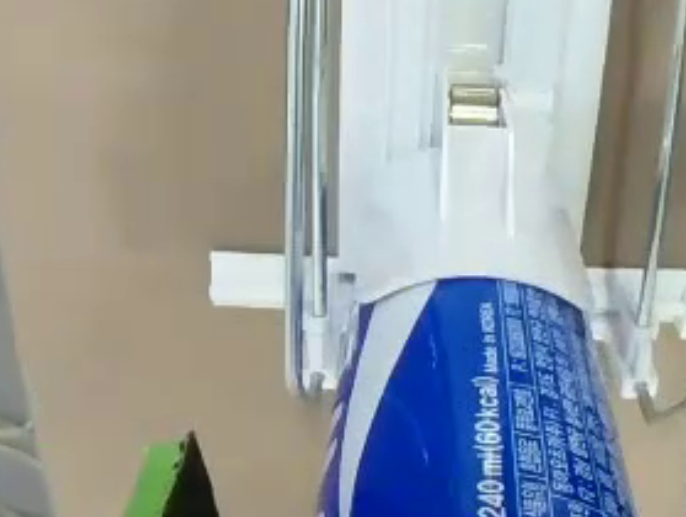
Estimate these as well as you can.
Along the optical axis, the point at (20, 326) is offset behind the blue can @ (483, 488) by 160 mm.
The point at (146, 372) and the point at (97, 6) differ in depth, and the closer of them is the point at (97, 6).
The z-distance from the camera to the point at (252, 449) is 282 mm.
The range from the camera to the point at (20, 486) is 1518 mm.
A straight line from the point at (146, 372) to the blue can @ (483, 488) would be 181 mm long.
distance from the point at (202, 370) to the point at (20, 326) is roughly 60 mm
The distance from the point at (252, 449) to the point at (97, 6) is 145 mm.
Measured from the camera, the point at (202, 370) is 268 mm away.
